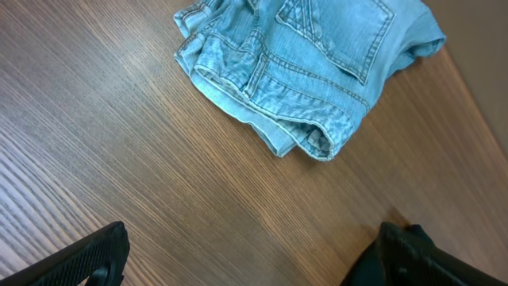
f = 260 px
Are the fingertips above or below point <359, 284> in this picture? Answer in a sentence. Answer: In the picture, the fingertips are above point <359, 284>.
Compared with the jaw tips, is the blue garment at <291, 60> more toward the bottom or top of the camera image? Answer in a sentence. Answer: The blue garment at <291, 60> is closer to the top edge than the jaw tips.
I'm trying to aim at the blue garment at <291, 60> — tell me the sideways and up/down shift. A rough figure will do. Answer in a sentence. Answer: In the wrist camera view, aligning the jaws with the blue garment at <291, 60> takes a move of 4 centimetres to the right and 3 centimetres up.
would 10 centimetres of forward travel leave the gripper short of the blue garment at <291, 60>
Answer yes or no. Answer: Yes.
